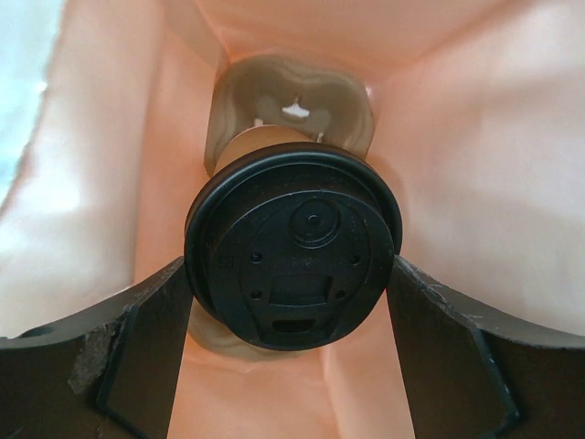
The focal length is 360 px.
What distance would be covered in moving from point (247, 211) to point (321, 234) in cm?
2.9

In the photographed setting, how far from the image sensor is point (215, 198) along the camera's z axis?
12.5 centimetres

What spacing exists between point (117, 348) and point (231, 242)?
0.163 feet

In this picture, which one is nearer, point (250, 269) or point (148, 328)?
point (148, 328)

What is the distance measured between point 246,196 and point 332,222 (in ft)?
0.10

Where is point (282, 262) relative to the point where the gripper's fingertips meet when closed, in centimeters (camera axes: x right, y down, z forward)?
(-0.3, -0.3, -1.9)

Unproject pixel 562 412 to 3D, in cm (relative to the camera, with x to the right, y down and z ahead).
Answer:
(4.2, 3.0, 5.6)

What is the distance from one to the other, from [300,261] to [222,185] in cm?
3.9

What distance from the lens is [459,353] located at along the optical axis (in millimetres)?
83

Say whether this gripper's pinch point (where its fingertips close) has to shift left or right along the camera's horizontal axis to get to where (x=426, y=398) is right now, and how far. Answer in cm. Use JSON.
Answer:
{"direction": "right", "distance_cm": 4.0}

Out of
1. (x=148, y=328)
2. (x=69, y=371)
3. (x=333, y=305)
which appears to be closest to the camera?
(x=69, y=371)

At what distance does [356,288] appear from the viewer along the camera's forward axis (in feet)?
0.47

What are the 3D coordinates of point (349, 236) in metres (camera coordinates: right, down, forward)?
(0.020, 0.005, 0.131)

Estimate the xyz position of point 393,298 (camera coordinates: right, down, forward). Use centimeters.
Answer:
(3.8, 2.9, 13.8)

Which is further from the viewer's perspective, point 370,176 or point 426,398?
point 370,176

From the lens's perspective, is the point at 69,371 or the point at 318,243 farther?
the point at 318,243

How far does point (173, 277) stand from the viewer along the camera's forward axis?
4.70 inches

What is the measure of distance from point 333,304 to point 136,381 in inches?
3.05

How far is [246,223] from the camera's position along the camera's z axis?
0.390ft

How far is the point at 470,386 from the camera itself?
7.8 cm

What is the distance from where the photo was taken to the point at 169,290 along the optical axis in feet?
0.38

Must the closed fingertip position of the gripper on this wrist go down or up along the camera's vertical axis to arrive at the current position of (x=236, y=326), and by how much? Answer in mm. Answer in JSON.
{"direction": "down", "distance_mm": 22}

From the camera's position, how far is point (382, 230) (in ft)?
0.43

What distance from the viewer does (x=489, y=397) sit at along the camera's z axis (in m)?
0.07

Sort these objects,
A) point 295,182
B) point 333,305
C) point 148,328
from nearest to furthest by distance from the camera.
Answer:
point 148,328
point 295,182
point 333,305

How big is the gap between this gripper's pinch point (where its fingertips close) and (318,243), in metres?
0.02

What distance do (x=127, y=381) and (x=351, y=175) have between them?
94 mm
